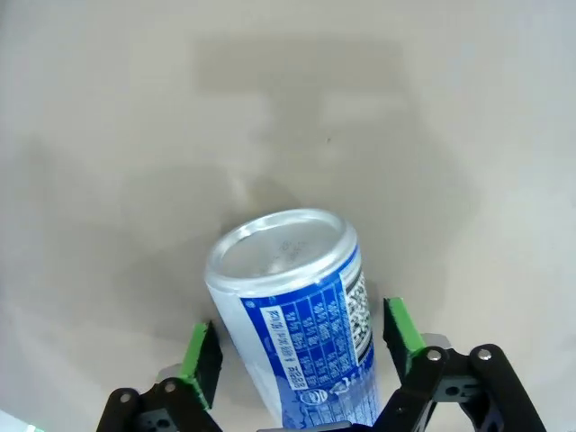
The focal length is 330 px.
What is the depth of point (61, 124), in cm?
11.0
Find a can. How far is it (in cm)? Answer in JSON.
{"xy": [297, 307], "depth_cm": 9.4}
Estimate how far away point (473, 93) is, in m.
0.12
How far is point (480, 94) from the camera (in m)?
0.12
